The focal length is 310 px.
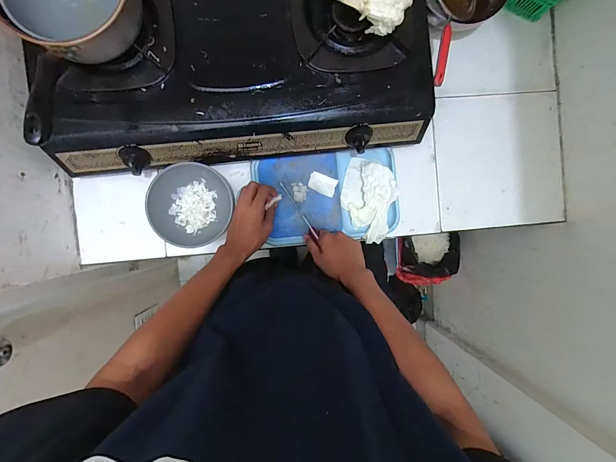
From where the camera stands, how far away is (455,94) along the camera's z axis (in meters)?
0.688

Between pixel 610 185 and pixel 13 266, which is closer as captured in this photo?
pixel 13 266

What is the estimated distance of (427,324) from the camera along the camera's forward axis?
4.622 feet

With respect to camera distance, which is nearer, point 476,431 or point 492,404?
point 476,431

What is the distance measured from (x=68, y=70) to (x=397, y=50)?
545 millimetres

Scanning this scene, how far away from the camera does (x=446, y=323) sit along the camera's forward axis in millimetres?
1289

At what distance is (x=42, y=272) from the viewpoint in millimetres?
556

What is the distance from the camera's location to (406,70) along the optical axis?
56.2 centimetres

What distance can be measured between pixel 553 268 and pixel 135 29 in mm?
980

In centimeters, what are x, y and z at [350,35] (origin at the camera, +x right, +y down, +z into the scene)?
(7.8, -35.8, 57.6)

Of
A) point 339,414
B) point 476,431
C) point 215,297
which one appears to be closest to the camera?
point 339,414

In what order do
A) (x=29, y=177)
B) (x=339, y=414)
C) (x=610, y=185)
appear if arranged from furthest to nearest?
(x=610, y=185) > (x=29, y=177) > (x=339, y=414)

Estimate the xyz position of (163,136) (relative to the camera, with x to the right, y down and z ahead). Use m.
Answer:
(-0.254, -0.166, 0.556)

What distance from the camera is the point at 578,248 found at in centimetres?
69.0

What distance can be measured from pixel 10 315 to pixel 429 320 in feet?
4.622

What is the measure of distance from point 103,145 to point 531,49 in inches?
35.23

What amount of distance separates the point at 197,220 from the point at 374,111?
40.4 centimetres

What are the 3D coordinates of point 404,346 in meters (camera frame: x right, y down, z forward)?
(0.132, 0.159, 0.432)

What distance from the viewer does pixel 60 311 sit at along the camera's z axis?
2.308 feet

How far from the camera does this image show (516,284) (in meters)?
0.889

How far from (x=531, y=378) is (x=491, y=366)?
0.139 metres

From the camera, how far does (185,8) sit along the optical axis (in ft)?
1.748
